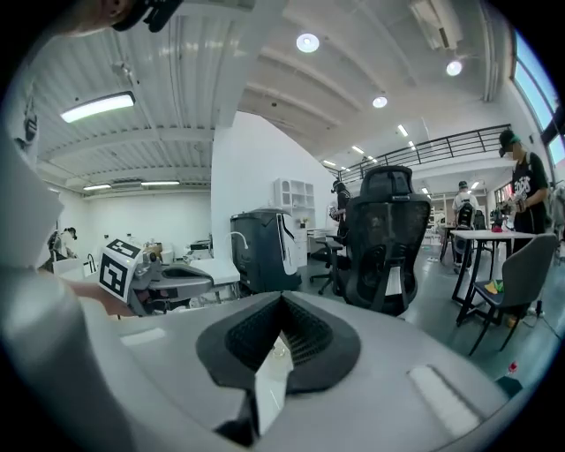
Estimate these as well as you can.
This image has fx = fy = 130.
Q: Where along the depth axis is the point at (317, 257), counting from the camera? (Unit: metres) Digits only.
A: 1.635
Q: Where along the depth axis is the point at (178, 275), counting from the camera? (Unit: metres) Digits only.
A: 0.218
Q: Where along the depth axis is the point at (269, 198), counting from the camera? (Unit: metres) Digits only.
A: 2.713
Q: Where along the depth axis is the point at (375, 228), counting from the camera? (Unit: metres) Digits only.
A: 0.599
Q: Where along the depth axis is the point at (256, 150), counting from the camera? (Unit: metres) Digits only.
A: 2.613
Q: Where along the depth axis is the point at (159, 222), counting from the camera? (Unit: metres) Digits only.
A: 3.458
